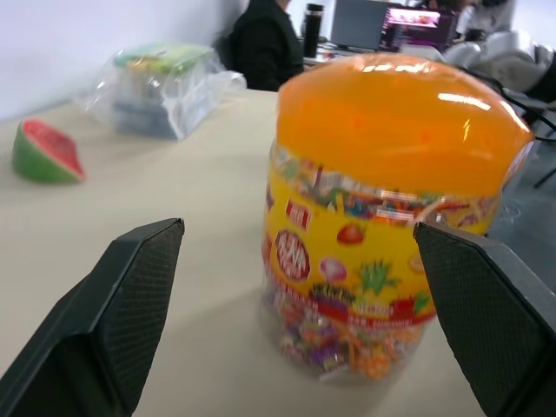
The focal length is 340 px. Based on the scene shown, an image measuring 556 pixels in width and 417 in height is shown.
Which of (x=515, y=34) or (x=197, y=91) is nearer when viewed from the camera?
(x=515, y=34)

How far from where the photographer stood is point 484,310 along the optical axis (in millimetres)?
69

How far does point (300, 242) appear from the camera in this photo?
17.1cm

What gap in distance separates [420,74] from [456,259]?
0.357 feet

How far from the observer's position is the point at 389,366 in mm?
224

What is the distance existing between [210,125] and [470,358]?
0.651 m

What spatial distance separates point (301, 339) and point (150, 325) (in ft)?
0.527

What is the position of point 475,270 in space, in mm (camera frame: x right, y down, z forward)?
(42, 13, 73)

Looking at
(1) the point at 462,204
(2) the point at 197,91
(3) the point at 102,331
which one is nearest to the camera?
(3) the point at 102,331

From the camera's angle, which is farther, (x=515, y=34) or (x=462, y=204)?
(x=515, y=34)

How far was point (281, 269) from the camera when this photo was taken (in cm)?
19.1

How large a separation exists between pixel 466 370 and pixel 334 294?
98 mm

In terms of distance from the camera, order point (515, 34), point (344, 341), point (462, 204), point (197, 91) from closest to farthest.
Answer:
point (462, 204), point (344, 341), point (515, 34), point (197, 91)

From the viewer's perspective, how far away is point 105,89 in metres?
0.572

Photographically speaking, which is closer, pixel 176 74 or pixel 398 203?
pixel 398 203

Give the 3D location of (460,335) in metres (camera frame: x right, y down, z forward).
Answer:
(0.042, 0.029, 0.078)

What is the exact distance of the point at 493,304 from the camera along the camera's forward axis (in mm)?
67

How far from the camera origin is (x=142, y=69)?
552 millimetres

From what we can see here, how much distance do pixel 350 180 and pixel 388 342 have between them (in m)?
0.111

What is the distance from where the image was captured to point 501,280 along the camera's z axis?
65mm

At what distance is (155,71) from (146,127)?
0.312ft

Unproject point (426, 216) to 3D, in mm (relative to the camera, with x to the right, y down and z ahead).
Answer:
(61, 3, 141)

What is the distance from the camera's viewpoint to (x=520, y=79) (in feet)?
1.418
